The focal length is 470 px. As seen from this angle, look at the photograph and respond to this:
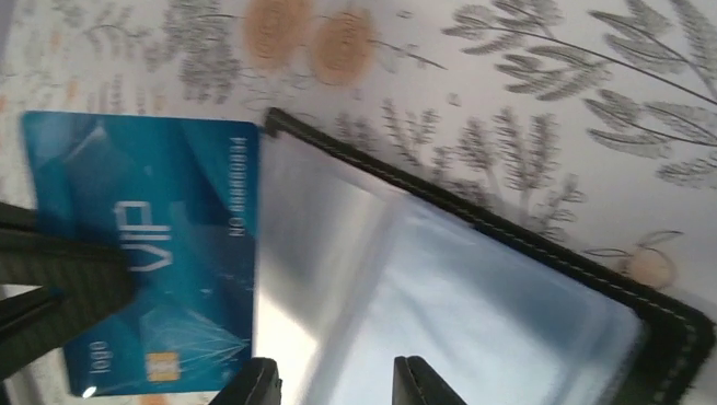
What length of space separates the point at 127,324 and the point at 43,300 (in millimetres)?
22

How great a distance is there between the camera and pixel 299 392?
173 millimetres

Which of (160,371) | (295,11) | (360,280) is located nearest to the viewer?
(160,371)

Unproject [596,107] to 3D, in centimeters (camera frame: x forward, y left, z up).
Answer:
(12.0, -5.9, 2.3)

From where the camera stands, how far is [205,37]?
0.740ft

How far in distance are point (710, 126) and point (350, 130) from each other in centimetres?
10.1

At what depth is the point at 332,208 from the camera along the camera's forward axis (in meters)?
0.170

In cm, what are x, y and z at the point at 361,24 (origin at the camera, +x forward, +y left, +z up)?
(16.7, -0.1, 6.2)

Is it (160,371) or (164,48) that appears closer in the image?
(160,371)

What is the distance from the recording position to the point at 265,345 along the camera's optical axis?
0.186 m

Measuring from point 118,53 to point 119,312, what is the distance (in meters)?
0.215

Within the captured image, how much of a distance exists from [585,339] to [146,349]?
4.54 inches

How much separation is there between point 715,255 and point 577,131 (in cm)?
4.0

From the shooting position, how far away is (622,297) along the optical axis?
11.1 cm

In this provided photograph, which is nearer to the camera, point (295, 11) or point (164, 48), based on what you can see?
point (295, 11)

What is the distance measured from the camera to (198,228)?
122 mm

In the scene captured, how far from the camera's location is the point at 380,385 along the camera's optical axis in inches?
5.77

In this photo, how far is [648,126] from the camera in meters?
0.113

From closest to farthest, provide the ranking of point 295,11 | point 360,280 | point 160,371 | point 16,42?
point 160,371 → point 360,280 → point 295,11 → point 16,42

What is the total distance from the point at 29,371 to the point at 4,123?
0.749 ft

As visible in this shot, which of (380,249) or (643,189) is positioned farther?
(380,249)

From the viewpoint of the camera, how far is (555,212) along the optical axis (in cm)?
12.4

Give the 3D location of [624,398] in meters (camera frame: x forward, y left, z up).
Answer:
(0.107, -0.060, -0.044)
